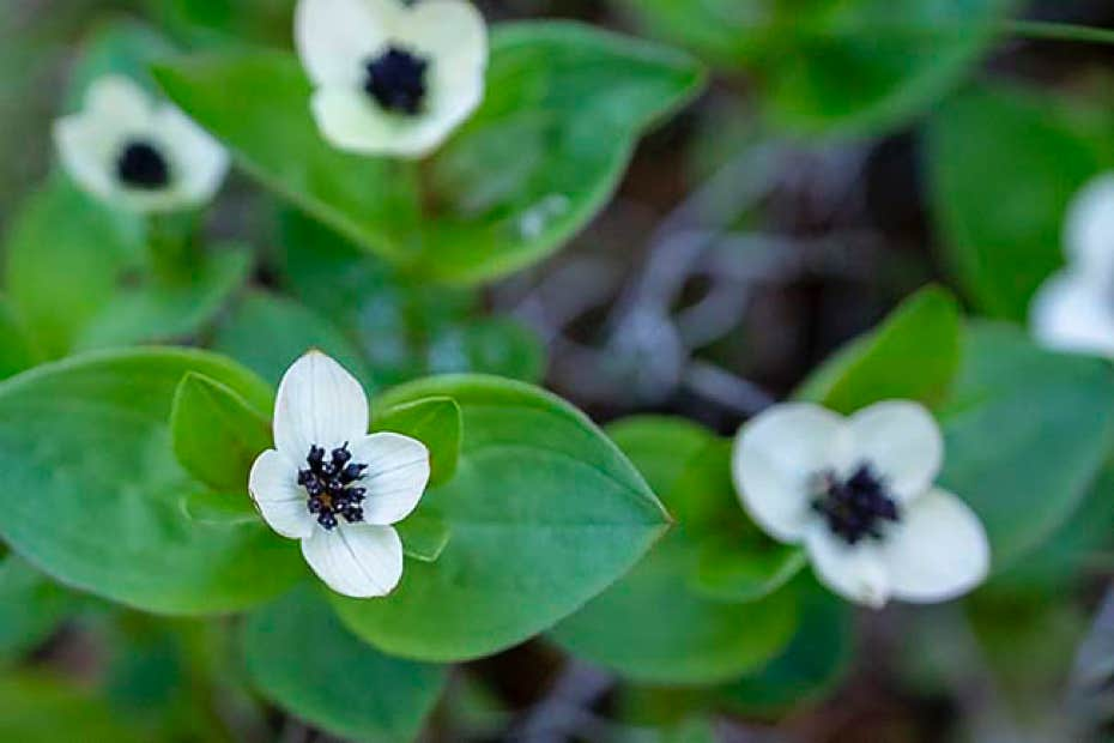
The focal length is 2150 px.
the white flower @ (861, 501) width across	0.015 m.
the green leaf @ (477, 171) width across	0.022 m.
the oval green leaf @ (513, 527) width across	0.021 m.
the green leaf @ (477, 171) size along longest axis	0.043 m.
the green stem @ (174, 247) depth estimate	0.185 m.
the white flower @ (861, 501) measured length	0.022 m.
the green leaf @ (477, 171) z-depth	0.189 m.
